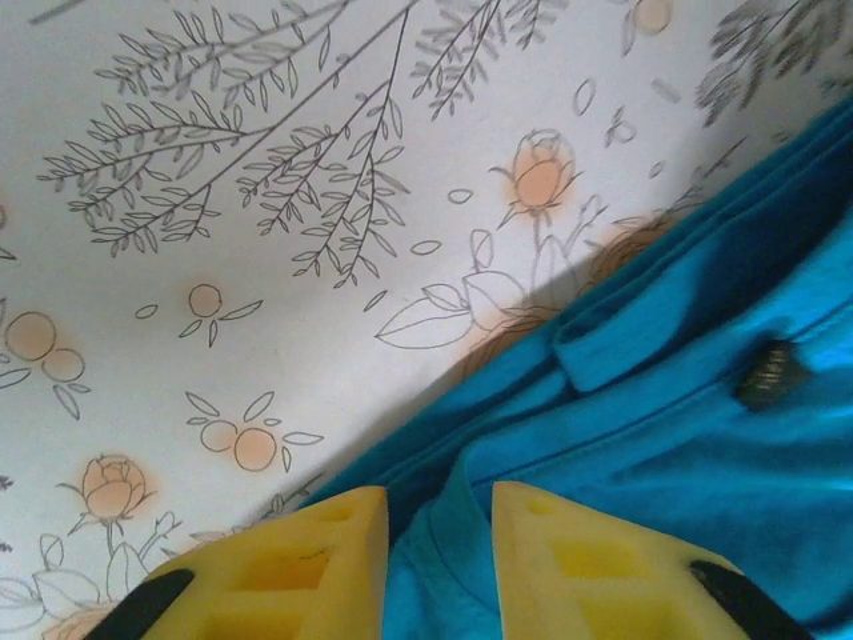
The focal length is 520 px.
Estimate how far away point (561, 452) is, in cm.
13.8
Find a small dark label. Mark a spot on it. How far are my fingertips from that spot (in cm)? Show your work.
Where the fingertips would meet: at (441, 510), depth ≈ 9.4 cm
Small dark label: at (777, 374), depth ≈ 12.4 cm
Forward = object depth − fingertip depth = 12.4 − 9.4 = 3.0 cm
Right of the fingertips ≈ 8.2 cm
Down from the fingertips ≈ -2.2 cm
Total distance = √(forward² + right² + down²) = √(3.0² + 8.2² + (-2.2)²) = 9.0 cm
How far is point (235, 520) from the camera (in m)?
0.145
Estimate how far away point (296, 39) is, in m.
0.119
